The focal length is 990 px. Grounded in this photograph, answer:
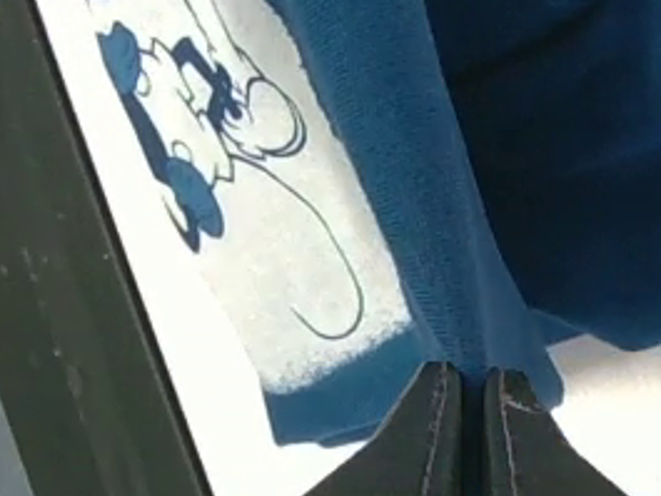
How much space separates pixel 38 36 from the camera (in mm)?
419

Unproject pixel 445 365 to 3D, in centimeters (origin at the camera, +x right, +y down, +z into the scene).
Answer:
(1.7, 1.7, 14.2)

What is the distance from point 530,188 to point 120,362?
9.14 inches

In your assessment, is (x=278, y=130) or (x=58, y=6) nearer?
(x=278, y=130)

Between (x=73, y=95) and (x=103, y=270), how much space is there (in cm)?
7.0

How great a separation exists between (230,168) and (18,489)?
1.030 ft

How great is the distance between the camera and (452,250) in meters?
0.140

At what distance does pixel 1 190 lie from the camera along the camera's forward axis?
0.465 m

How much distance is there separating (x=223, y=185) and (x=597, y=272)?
0.324 feet

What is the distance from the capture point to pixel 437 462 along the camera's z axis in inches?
4.05

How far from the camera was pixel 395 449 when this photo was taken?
0.105m

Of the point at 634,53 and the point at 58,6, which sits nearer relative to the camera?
the point at 634,53

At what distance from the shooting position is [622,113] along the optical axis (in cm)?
21.6

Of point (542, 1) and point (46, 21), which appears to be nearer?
point (542, 1)

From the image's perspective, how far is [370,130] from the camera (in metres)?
0.144

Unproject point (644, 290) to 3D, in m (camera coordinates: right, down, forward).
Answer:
(0.073, 0.010, 0.220)

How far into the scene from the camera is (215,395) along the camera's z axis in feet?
1.227

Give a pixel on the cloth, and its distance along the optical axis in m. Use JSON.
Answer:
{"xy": [622, 48], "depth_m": 0.214}
